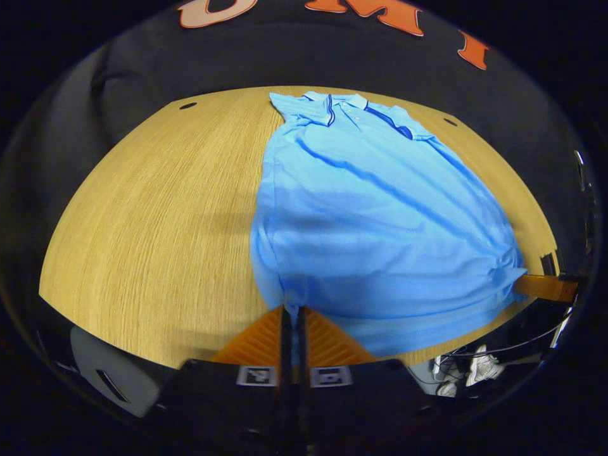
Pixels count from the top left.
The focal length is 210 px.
What's the depth of pixel (385,277) in this frame, in centimetres? Reply in plain English.

Depth: 16.0 centimeters.

Depth reading at pixel (161,235), in centimetres? Reply in plain English.

Depth: 17.9 centimeters.

Which sits in front relative to the camera, pixel (237,164) or pixel (183,240)? Reply in plain English.

It looks like pixel (183,240) is nearer.

In terms of depth, which comes first from the camera: pixel (154,315) or pixel (209,100)? Reply in plain English.

Pixel (154,315), it seems.

Length of the straight line joining pixel (237,164) and pixel (385,277), in centimetres? Reply in plain English.

They're about 22.9 centimeters apart.

depth of pixel (415,239)
Use centimetres. Reply in plain English.

18.3 centimeters, roughly.

